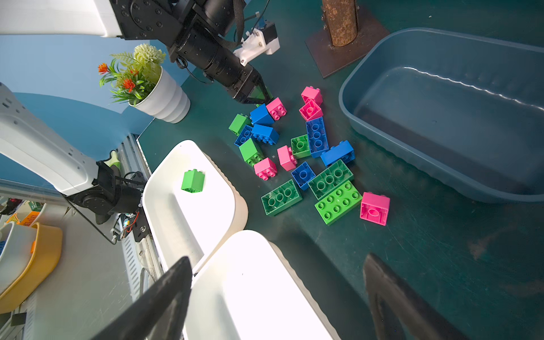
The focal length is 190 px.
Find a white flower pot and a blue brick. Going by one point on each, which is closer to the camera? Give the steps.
White flower pot: pixel (167, 104), depth ≈ 52.3 cm
Blue brick: pixel (318, 142), depth ≈ 32.9 cm
Compare the depths: 32.9 < 52.3
Closer to the camera: blue brick
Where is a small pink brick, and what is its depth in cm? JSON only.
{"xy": [374, 203], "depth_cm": 24.6}
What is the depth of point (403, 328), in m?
0.083
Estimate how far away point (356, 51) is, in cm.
38.7
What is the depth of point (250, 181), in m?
0.387
